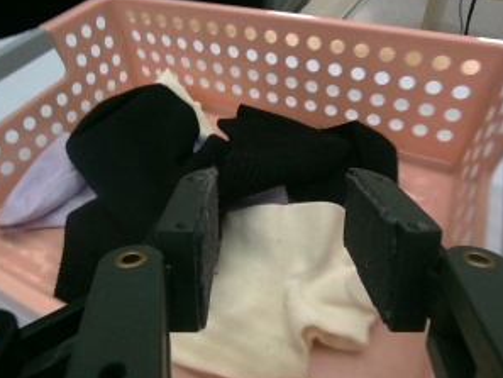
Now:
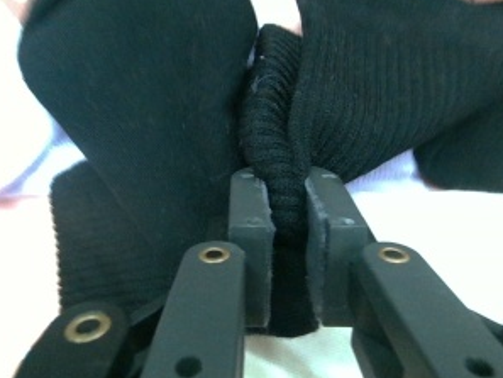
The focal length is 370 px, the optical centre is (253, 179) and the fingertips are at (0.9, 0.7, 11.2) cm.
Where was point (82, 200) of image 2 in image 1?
[88, 221]
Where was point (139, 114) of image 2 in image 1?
[130, 173]
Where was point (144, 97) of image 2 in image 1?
[135, 165]
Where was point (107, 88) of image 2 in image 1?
[115, 161]
